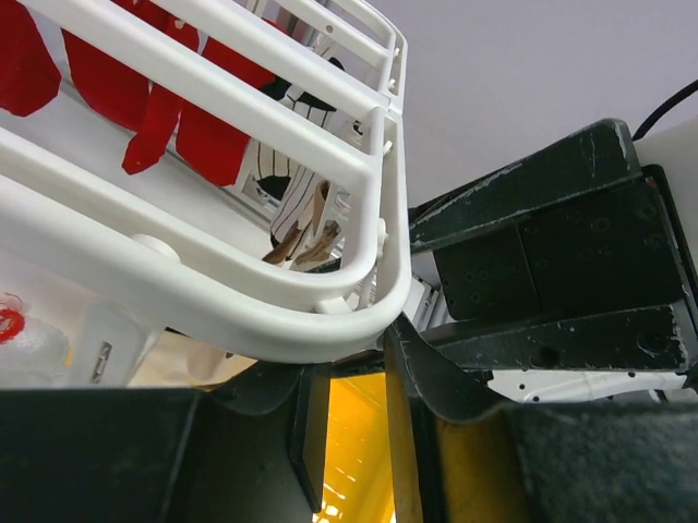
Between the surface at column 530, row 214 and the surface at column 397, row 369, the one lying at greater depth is the surface at column 530, row 214.
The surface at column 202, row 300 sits 8.0 cm from the camera.
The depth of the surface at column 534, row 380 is 47.8 cm.
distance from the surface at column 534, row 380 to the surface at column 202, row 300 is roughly 47.8 cm
